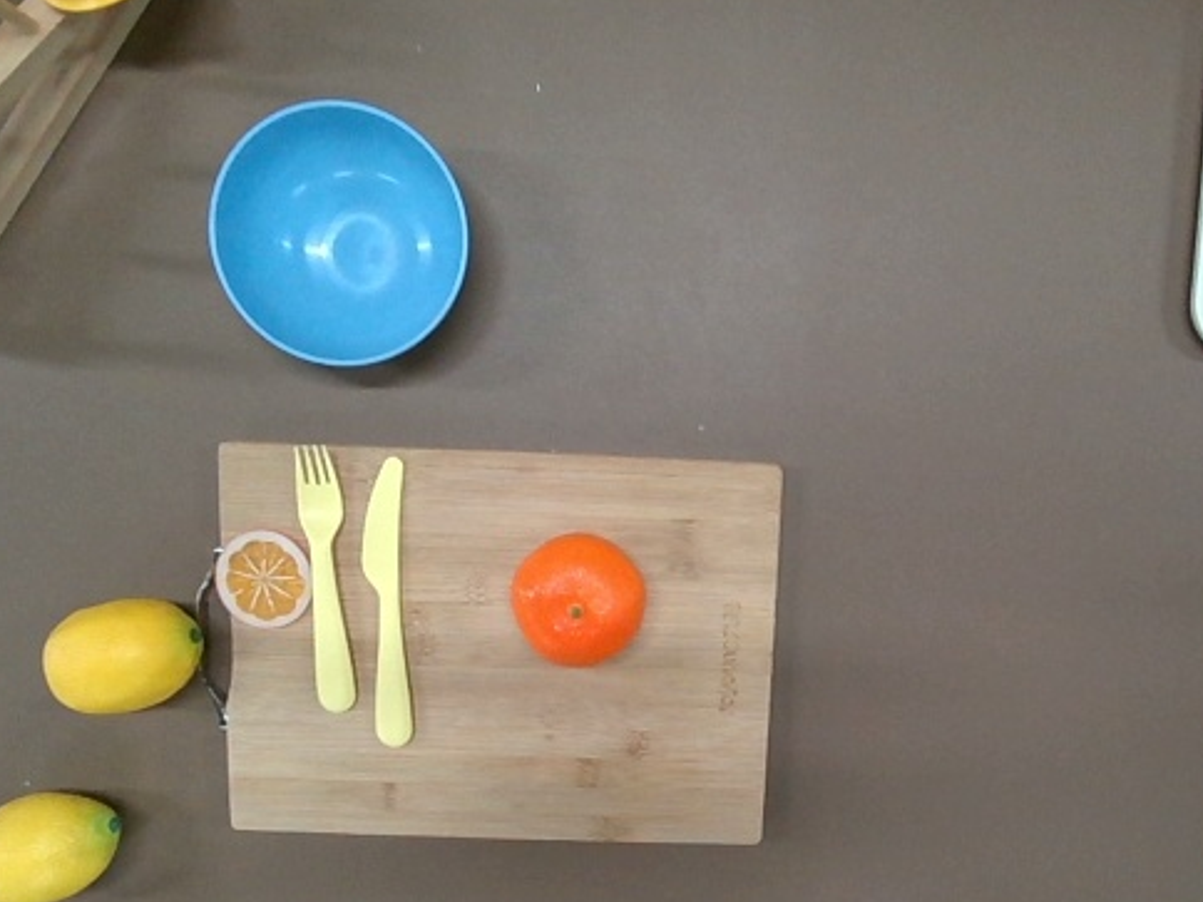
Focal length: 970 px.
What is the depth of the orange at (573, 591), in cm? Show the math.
True size ≈ 7.3 cm
Edge pixels: (542, 544), (616, 654)
Size in pixels = √((616 − 542)² + (654 − 544)²) = 133 px
Depth = focal length × true size / size in pixels = 970 × 7.3 / 133 = 53.2 cm
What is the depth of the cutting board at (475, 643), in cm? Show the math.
True size ≈ 32.3 cm
Edge pixels: (232, 635), (771, 654)
Size in pixels = √((771 − 232)² + (654 − 635)²) = 539 px
Depth = focal length × true size / size in pixels = 970 × 32.3 / 539 = 58.1 cm
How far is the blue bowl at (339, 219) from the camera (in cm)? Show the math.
True size ≈ 13.8 cm
Edge pixels: (339, 100), (339, 366)
Size in pixels = 366 − 100 = 266 px
Depth = focal length × true size / size in pixels = 970 × 13.8 / 266 = 50.3 cm
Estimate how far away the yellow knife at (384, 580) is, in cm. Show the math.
True size ≈ 16.5 cm
Edge pixels: (379, 473), (392, 746)
Size in pixels = √((392 − 379)² + (746 − 473)²) = 273 px
Depth = focal length × true size / size in pixels = 970 × 16.5 / 273 = 58.6 cm
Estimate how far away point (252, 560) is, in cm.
56.3
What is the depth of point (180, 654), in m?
0.550
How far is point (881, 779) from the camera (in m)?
0.616
